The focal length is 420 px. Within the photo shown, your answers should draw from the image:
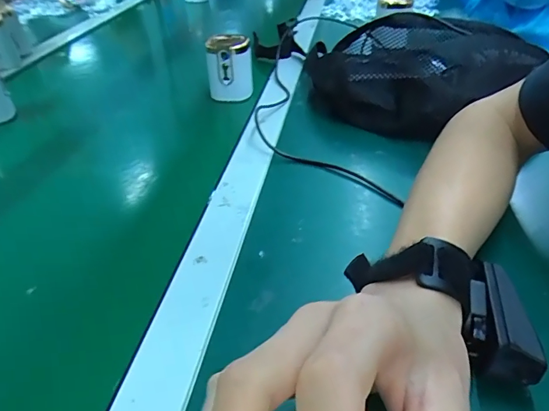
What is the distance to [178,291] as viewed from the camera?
0.298 m

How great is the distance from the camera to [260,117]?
0.492 metres

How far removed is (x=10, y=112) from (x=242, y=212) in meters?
0.370

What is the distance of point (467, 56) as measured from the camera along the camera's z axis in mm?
453

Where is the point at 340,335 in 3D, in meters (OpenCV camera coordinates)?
(0.022, 0.044, 0.142)

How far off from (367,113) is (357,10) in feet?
1.674

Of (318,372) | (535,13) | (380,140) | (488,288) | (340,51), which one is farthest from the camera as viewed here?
(535,13)

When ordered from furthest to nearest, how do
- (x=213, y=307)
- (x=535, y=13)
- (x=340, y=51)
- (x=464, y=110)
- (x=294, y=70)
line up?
(x=535, y=13) > (x=294, y=70) > (x=340, y=51) > (x=464, y=110) > (x=213, y=307)

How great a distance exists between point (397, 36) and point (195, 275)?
391 mm

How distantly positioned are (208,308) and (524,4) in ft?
2.886

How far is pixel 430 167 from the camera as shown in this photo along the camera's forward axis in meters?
0.322

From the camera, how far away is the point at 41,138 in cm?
58.1

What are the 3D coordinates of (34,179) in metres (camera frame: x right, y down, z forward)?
(-0.342, -0.038, 0.598)

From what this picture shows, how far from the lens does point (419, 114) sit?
1.477 ft

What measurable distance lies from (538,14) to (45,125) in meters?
0.911

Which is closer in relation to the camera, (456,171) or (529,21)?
(456,171)

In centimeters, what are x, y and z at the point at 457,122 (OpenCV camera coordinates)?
(15.4, -7.0, 35.4)

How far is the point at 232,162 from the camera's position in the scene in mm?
435

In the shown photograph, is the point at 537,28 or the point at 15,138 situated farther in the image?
the point at 537,28

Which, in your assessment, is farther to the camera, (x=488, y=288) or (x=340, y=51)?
(x=340, y=51)

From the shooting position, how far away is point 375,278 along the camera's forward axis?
250 millimetres

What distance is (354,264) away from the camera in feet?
0.882

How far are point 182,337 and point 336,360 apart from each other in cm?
17.0
